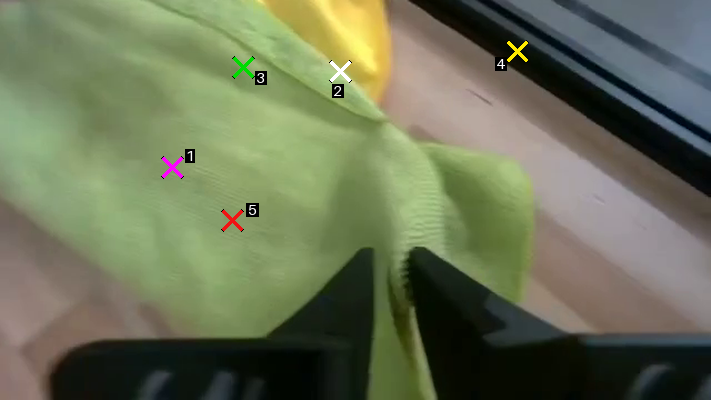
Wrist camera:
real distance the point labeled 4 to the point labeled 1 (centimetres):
19.9
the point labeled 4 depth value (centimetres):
21.2
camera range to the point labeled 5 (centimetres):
16.0
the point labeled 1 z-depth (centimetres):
16.9
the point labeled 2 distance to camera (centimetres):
17.9
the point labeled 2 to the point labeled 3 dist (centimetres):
4.9
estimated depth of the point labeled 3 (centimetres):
18.1
